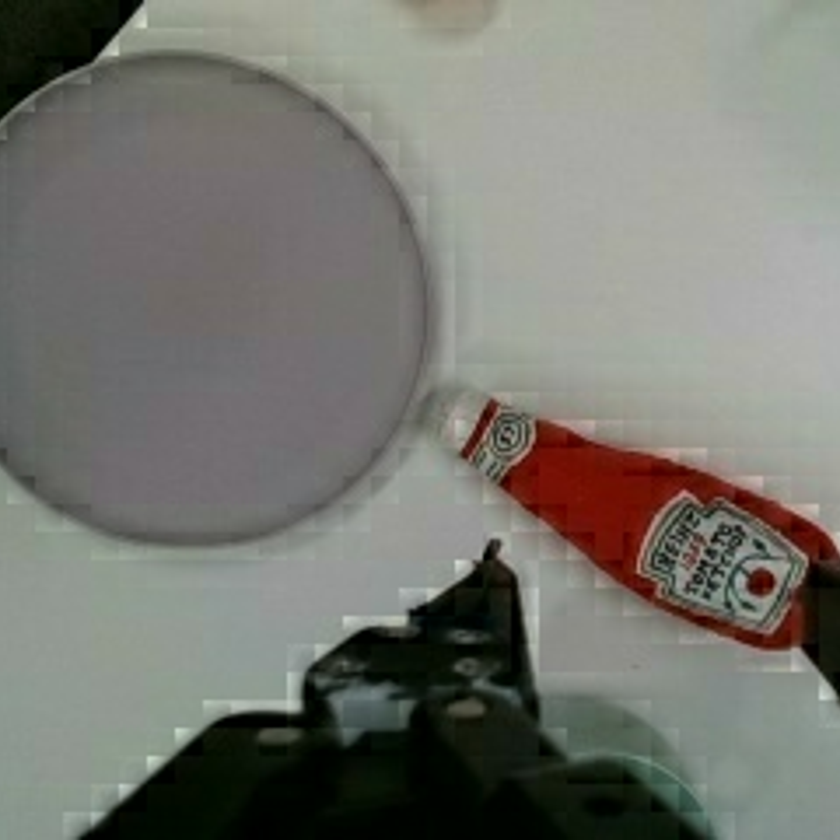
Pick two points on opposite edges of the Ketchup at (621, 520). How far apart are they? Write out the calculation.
Physical size ≈ 5.9 cm
Edge pixels: (603, 566), (649, 456)
Apparent size = sqrt((649 - 603)^2 + (566 - 456)^2) = 119 px
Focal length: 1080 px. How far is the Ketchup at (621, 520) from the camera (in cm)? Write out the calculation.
Distance = focal length * physical size / apparent size = 1080 * 5.9 / 119 = 53.5 cm
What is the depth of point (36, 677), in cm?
55.0
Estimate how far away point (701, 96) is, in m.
0.57
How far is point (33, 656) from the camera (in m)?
0.55
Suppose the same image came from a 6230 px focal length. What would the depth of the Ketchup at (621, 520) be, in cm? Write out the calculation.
Distance = focal length * physical size / apparent size = 6230 * 5.9 / 119 = 308.9 cm
